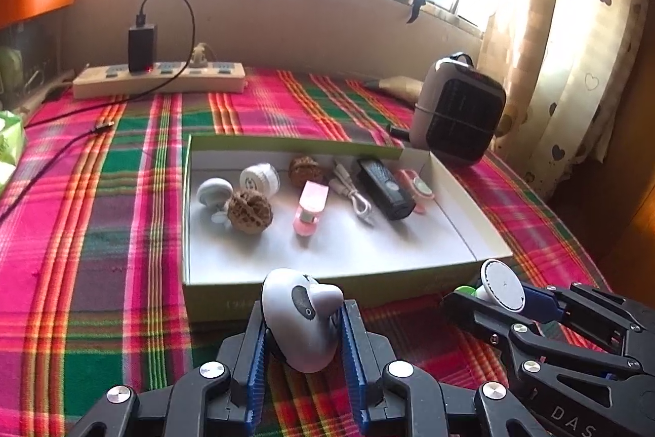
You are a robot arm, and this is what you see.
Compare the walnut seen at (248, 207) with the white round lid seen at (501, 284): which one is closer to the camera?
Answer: white round lid
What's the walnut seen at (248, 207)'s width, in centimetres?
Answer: 2.9
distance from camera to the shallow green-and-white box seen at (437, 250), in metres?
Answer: 0.249
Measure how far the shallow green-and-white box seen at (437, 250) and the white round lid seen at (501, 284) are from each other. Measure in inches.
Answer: 4.5
